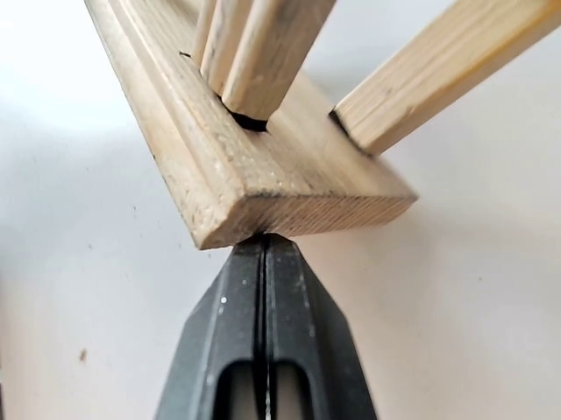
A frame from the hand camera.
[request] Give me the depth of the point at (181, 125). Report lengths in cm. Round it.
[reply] 8 cm.
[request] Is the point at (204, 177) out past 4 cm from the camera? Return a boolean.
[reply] True
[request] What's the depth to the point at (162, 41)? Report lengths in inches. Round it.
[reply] 4 in.
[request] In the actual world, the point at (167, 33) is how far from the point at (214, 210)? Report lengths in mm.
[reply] 96 mm.
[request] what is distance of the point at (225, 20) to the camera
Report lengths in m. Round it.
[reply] 0.08 m.
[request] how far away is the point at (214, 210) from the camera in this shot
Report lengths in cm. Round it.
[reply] 7 cm.
